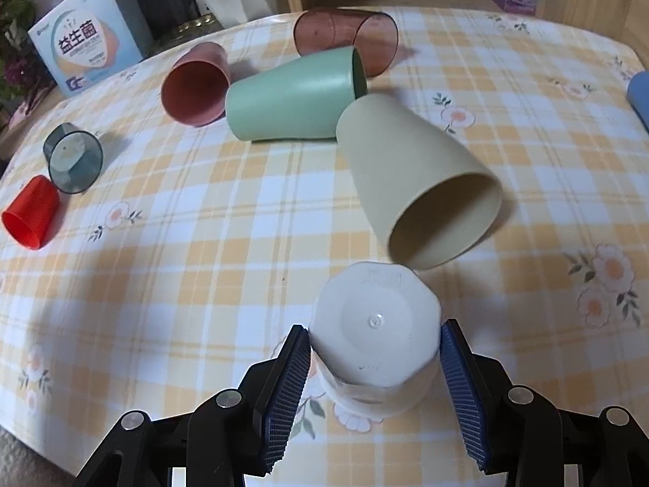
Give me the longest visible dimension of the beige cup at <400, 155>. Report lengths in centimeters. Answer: The physical length of the beige cup at <400, 155> comes to roughly 11.7 centimeters.
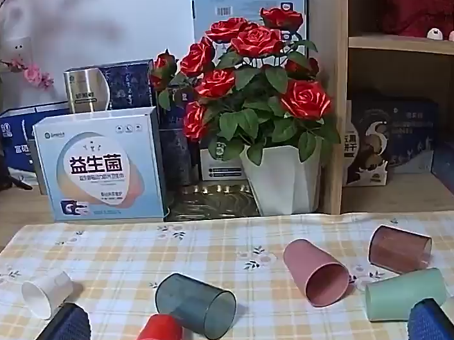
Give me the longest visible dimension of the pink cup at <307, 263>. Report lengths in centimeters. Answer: The physical length of the pink cup at <307, 263> comes to roughly 11.6 centimeters.
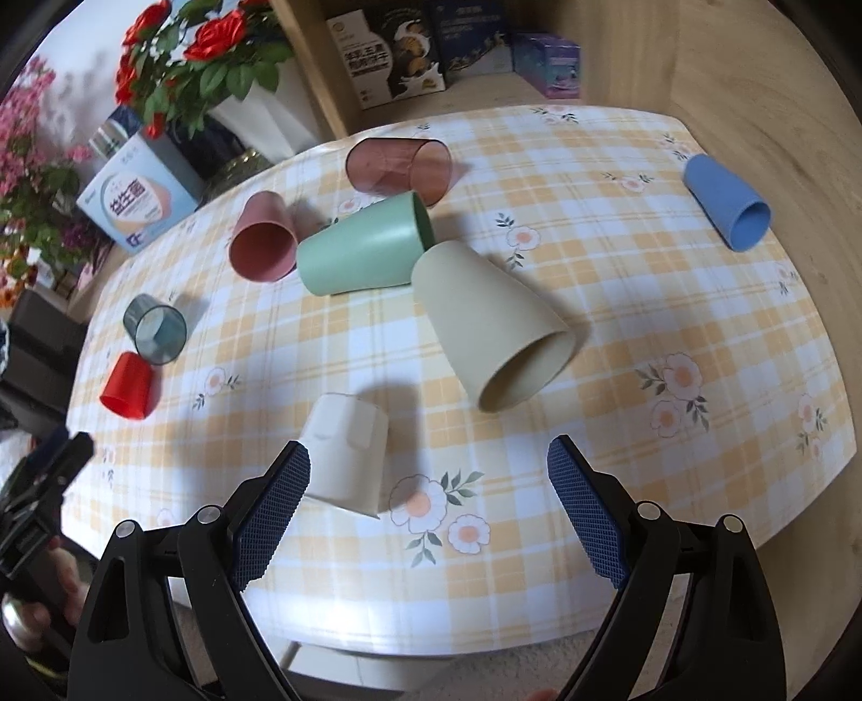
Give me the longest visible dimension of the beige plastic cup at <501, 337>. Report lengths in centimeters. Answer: The physical length of the beige plastic cup at <501, 337> comes to roughly 11.9 centimeters.
